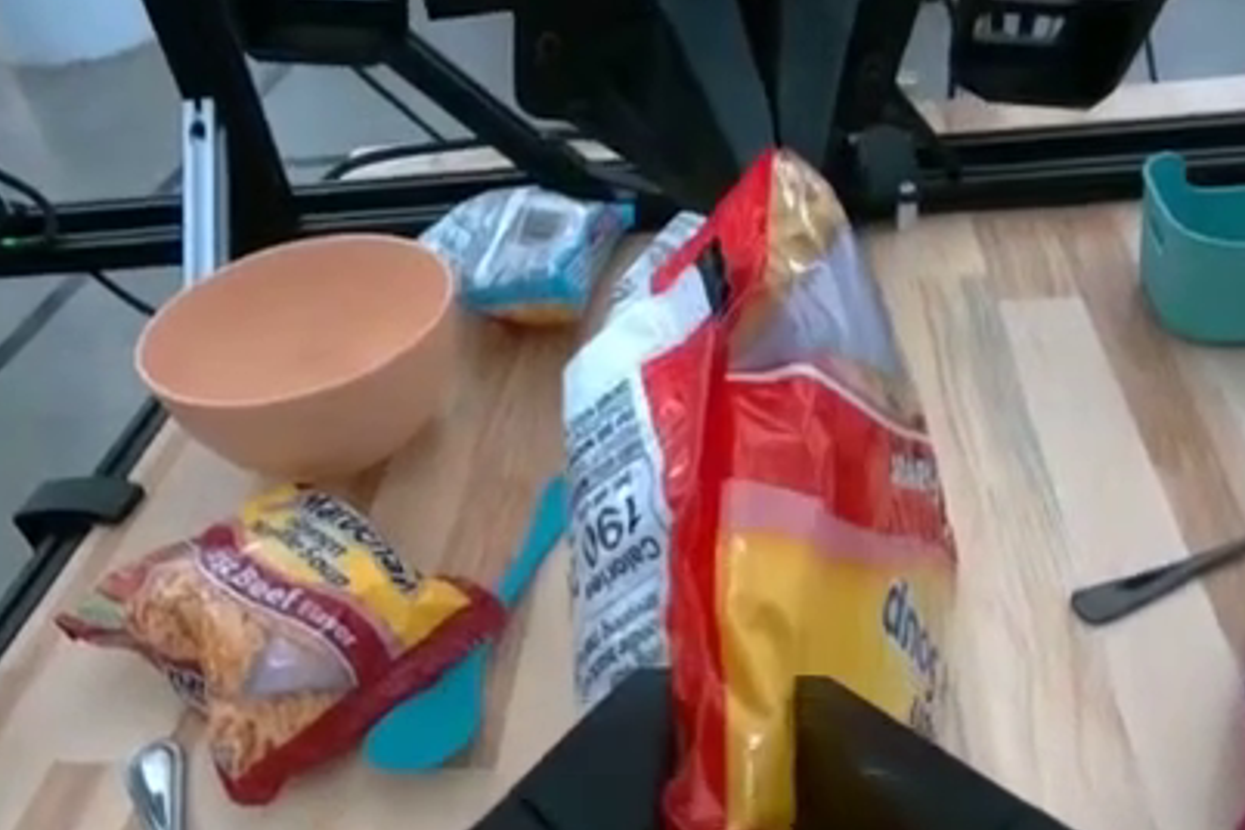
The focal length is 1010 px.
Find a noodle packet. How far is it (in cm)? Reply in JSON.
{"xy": [528, 240], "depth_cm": 55.9}
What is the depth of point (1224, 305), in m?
0.471
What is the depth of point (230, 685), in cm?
34.6
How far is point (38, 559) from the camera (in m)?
0.478
